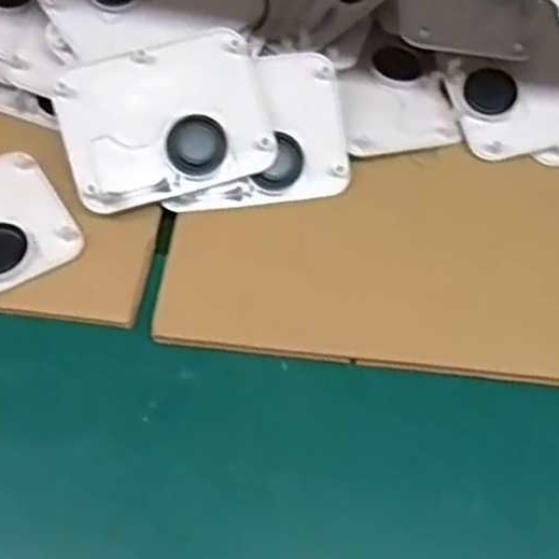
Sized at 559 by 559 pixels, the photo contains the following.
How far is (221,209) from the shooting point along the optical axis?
0.513m

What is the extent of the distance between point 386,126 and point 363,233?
0.287 feet

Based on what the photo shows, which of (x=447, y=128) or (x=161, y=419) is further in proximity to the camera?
(x=447, y=128)

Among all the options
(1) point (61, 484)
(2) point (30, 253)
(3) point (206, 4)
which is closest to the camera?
(1) point (61, 484)

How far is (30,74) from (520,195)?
34.4cm

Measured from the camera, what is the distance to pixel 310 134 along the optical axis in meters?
0.519

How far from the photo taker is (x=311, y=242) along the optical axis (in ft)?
1.658

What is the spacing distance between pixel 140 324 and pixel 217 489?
10.4 cm

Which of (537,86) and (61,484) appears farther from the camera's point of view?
(537,86)

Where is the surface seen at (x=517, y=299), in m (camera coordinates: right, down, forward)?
(0.147, 0.012, 0.495)

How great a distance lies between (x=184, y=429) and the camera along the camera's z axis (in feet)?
1.430

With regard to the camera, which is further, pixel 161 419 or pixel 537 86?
pixel 537 86

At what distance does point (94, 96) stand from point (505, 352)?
0.971 feet

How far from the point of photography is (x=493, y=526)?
0.420m

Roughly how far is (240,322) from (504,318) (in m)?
0.160

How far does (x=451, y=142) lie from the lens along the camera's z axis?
55.7cm

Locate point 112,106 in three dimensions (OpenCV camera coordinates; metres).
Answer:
(-0.105, -0.110, 0.498)

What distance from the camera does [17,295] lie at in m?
0.468

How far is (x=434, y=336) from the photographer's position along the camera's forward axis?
1.561 feet

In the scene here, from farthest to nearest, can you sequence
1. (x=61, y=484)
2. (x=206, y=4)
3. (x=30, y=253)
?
(x=206, y=4) → (x=30, y=253) → (x=61, y=484)

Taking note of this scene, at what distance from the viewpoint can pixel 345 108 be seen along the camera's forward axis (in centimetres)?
54.2

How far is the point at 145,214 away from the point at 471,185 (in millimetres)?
219

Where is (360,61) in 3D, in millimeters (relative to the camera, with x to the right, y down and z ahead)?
(59, -159, 572)
